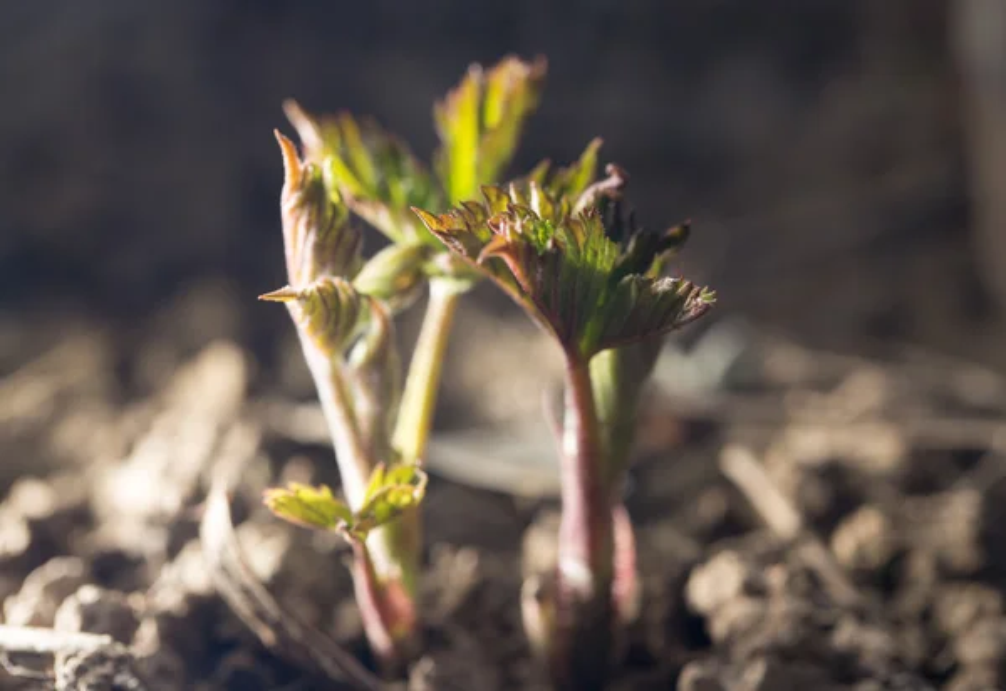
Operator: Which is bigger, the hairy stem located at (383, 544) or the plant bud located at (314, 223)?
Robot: hairy stem
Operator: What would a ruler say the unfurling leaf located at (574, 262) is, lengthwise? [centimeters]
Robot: 4.6
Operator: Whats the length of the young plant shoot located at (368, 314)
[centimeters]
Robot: 10.1
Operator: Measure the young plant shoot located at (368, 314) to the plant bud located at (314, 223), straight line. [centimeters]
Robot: 1.8
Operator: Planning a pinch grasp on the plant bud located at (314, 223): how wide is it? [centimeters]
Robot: 1.1
